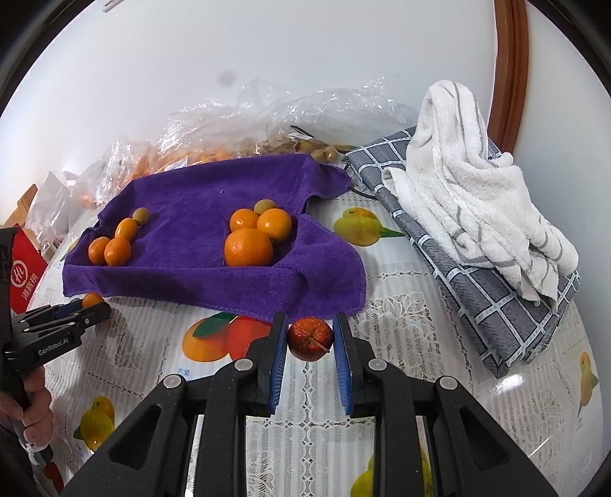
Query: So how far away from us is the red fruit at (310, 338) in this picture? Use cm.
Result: 11.2 centimetres from the camera.
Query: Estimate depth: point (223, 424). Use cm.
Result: It's roughly 4.8 centimetres from the lens.
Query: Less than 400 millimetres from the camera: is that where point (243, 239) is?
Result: Yes.
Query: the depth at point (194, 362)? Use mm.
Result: Looks like 157 millimetres.
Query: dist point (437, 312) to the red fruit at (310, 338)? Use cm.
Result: They're about 12.2 centimetres apart.
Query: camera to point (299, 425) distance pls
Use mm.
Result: The camera is 126 millimetres from point (299, 425).
